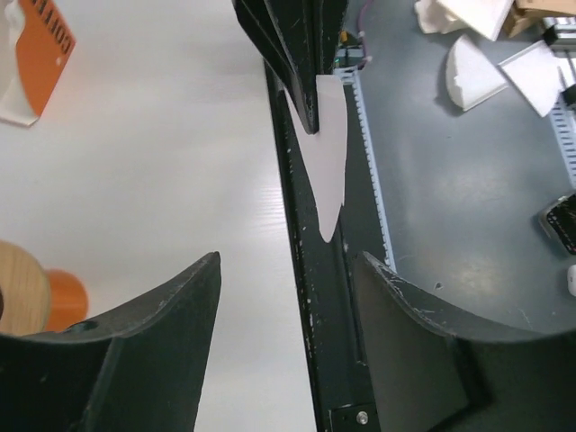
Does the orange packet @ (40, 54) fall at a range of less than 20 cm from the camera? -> no
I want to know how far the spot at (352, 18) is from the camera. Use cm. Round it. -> 58 cm
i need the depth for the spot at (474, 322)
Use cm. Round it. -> 8 cm
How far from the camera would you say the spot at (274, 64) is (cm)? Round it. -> 20 cm
